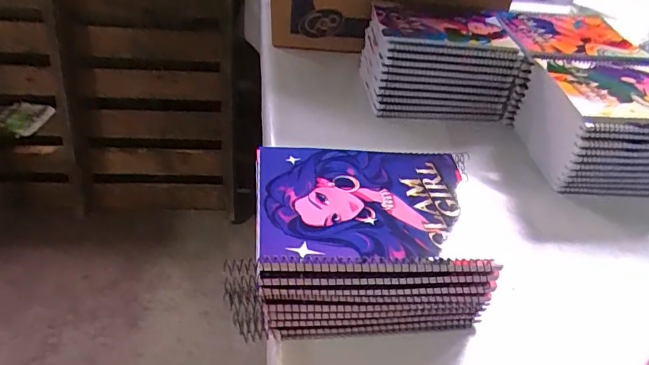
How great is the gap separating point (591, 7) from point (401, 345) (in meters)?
1.03

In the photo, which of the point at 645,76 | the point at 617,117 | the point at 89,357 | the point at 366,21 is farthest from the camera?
the point at 89,357

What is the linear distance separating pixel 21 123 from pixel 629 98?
1.48 meters

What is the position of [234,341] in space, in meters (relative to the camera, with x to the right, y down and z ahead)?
(-0.231, 0.410, 1.226)

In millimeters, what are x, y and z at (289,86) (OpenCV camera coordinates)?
(-66, -183, 902)

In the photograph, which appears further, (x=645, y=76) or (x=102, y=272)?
(x=102, y=272)

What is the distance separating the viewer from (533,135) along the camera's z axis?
2.195 feet

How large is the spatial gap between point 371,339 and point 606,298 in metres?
0.27

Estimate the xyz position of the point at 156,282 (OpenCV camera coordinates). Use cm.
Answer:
(-49.7, 29.8, 141.1)

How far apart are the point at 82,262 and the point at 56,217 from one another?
168mm

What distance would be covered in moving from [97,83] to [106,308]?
0.62 meters

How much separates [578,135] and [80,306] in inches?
48.85

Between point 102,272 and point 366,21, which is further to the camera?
point 102,272

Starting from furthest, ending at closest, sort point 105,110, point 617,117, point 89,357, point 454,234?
point 105,110
point 89,357
point 617,117
point 454,234

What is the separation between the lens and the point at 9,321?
1211 mm

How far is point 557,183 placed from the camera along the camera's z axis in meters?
0.60

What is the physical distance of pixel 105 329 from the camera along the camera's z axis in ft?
4.08

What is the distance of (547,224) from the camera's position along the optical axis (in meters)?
0.61

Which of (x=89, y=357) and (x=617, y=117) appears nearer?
(x=617, y=117)

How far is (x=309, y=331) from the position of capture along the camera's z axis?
1.351 ft

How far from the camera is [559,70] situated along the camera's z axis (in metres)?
0.63

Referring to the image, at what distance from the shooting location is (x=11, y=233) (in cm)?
139.8

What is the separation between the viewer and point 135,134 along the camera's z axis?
1.45 meters
